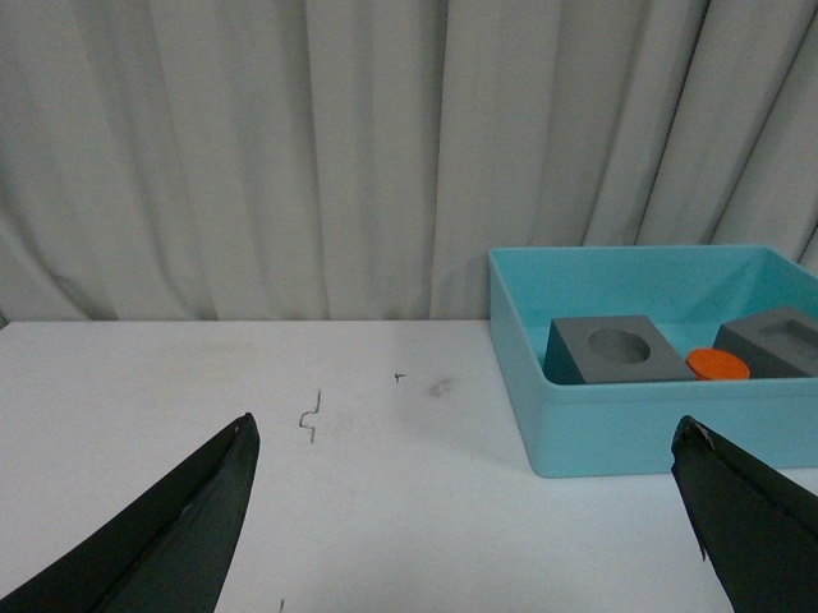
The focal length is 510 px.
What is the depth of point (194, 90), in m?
0.453
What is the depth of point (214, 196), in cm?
51.2
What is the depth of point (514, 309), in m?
0.448
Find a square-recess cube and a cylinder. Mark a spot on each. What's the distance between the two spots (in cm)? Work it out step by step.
Square-recess cube: pixel (773, 342), depth ≈ 44.0 cm
Cylinder: pixel (716, 365), depth ≈ 40.9 cm
Offset in the image plane ≈ 7.2 cm
Depth offset = 44.0 - 40.9 = 3.1 cm
Distance = √(offset in the image plane² + depth offset²) = √(7.2² + 3.1²) = 7.8 cm
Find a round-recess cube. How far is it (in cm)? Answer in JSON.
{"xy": [620, 351], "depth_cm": 43.5}
